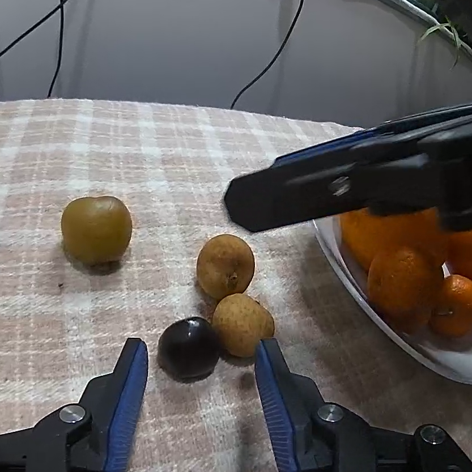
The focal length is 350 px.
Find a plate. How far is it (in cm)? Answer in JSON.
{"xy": [464, 369], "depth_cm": 13.4}
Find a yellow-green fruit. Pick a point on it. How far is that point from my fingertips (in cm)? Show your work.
Where the fingertips would meet: at (201, 349), depth ≈ 13.1 cm
Yellow-green fruit: at (97, 229), depth ≈ 14.4 cm
Forward = object depth - fingertip depth = 14.4 - 13.1 = 1.3 cm
Right of the fingertips ≈ -4.4 cm
Down from the fingertips ≈ -4.7 cm
Distance = √(forward² + right² + down²) = √(1.3² + (-4.4)² + (-4.7)²) = 6.6 cm
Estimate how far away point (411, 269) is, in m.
0.129
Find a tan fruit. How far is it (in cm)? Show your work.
Pixel: (241, 317)
Opposite edges: (221, 345), (260, 304)
Size in the image = √((260 - 221)² + (345 - 304)²) = 57 px
Physical size ≈ 2.3 cm
Depth = focal length × physical size / size in the image = 350 × 2.3 / 57 = 14.1 cm
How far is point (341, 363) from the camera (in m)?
0.154
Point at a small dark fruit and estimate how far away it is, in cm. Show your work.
Pixel: (188, 347)
Opposite edges: (157, 360), (218, 340)
Size in the image = √((218 - 157)² + (360 - 340)²) = 64 px
Physical size ≈ 2.5 cm
Depth = focal length × physical size / size in the image = 350 × 2.5 / 64 = 13.7 cm
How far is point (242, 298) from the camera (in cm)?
14.2
